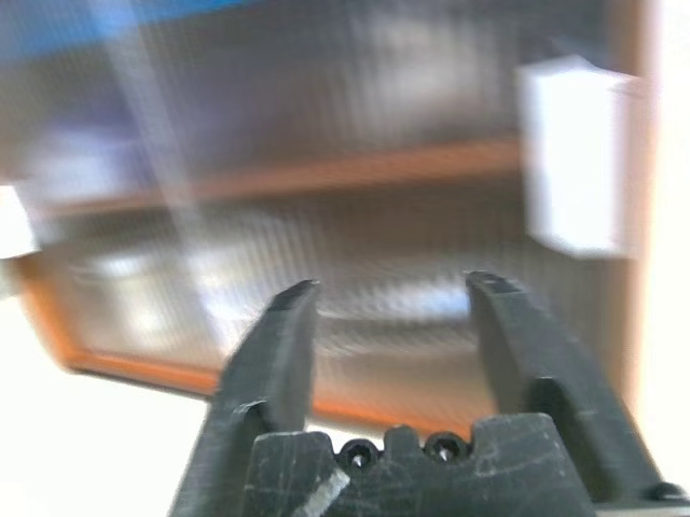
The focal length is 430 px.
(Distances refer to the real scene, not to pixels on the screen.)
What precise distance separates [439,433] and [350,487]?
0.66 inches

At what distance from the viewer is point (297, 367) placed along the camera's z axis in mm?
91

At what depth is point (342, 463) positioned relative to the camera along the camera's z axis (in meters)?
0.06

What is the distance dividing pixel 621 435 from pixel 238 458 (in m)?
0.07

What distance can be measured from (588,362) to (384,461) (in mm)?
45

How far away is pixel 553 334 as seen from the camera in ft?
0.28

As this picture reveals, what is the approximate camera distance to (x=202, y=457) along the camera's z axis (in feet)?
0.24

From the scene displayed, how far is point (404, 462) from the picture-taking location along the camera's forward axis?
0.06 m

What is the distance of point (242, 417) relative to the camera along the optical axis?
76 millimetres

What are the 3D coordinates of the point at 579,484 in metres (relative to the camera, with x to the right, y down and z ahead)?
(0.034, 0.032, 0.058)

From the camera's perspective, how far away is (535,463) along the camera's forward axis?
6.1 cm

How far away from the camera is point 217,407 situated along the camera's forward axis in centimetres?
7.8

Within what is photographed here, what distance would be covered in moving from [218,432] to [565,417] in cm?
6.3

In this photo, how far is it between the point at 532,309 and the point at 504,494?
43 millimetres

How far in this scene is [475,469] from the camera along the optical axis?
0.06 m

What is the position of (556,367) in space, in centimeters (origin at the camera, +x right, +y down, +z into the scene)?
(4.1, 2.1, 7.9)

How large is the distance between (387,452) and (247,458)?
0.084 ft

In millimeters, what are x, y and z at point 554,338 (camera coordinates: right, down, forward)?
(43, 16, 83)
